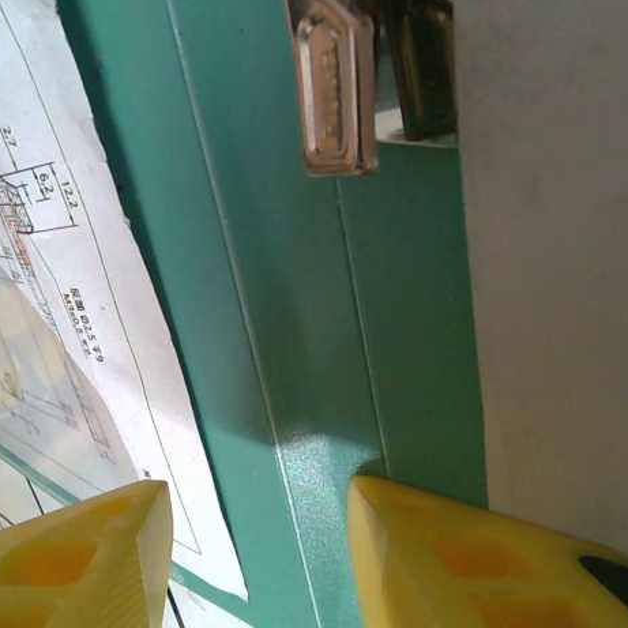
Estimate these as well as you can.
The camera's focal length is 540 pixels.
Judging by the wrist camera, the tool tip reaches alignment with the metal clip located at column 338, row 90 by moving up.
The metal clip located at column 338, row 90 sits 2.2 inches from the camera.
